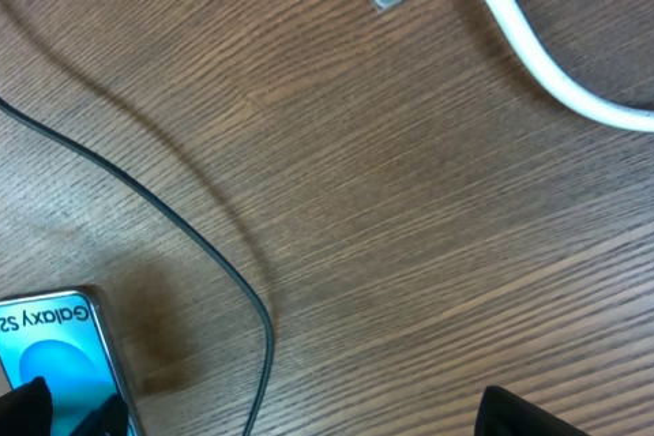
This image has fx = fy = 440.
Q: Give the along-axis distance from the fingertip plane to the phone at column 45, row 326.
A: That'd be 12.9 cm.
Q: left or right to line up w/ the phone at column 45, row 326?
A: The answer is left.
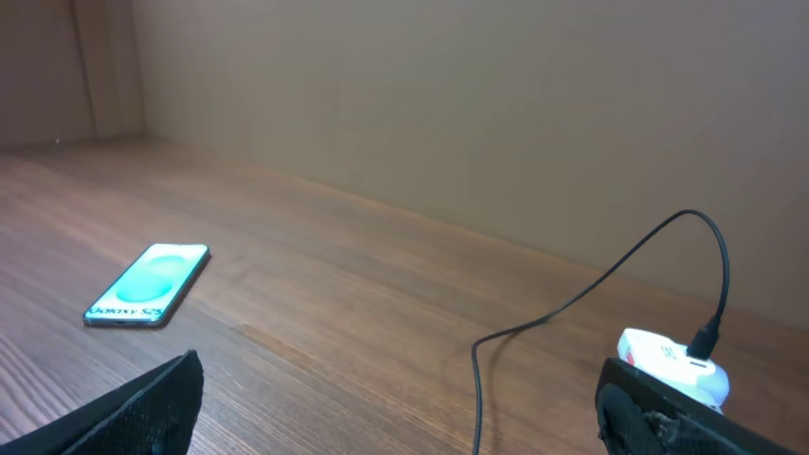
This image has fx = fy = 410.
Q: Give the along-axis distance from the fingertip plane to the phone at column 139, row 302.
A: That'd be 24.8 cm.
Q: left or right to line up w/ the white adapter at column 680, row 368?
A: The answer is right.
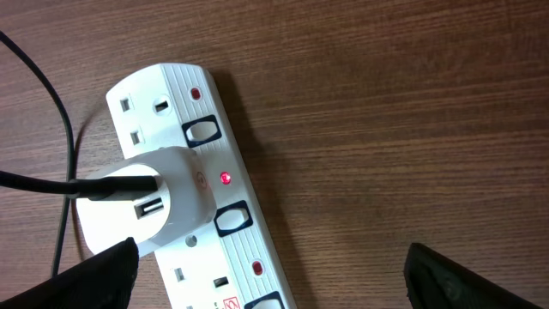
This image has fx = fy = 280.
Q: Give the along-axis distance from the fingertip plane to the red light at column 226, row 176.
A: That'd be 7.3 cm.
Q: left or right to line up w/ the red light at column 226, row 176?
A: The answer is left.
